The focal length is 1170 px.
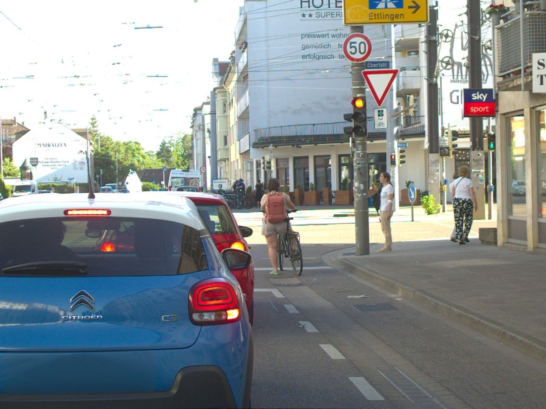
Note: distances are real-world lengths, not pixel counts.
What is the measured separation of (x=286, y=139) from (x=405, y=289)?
5782 centimetres

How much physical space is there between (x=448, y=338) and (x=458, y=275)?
5.83 meters

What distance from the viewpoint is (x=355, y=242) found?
29.1m

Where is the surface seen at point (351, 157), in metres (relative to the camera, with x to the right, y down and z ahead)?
(4.77, -2.82, 70.74)

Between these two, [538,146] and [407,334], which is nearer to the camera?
[407,334]

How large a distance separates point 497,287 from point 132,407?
1039 cm

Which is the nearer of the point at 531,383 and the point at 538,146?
the point at 531,383

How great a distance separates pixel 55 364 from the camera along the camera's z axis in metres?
5.54

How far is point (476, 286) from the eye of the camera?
51.1ft

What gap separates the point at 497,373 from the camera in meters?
9.31

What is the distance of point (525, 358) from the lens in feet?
33.5

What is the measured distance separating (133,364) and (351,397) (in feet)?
10.9

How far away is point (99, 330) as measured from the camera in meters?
5.58

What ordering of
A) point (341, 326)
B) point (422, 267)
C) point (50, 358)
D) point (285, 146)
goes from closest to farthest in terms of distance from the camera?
point (50, 358) → point (341, 326) → point (422, 267) → point (285, 146)

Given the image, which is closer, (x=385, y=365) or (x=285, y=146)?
(x=385, y=365)

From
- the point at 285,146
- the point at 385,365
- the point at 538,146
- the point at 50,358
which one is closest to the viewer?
the point at 50,358

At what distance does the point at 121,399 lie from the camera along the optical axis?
554 cm

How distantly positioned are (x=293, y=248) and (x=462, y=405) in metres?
13.0

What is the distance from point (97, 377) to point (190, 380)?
0.45 metres

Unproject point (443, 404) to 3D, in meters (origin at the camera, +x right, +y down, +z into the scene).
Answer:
(1.23, 1.44, 8.49)

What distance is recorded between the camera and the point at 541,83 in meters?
19.3

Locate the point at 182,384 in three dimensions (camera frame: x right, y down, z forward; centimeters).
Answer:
(-44, 86, 560)

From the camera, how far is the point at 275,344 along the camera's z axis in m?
11.4
